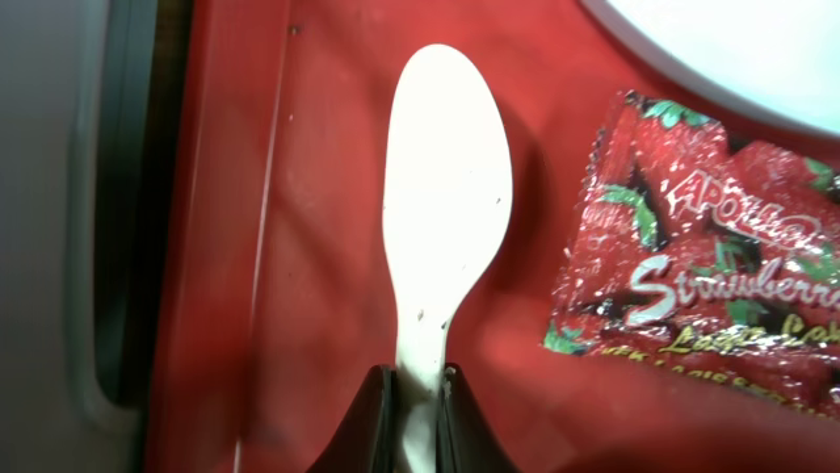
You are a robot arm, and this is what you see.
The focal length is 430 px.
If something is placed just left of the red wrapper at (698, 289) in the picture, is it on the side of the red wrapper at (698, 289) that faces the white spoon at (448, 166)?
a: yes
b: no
a
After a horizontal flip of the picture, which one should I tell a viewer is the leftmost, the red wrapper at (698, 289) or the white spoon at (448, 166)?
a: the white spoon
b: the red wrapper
b
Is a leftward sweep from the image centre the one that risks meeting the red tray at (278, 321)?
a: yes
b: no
a
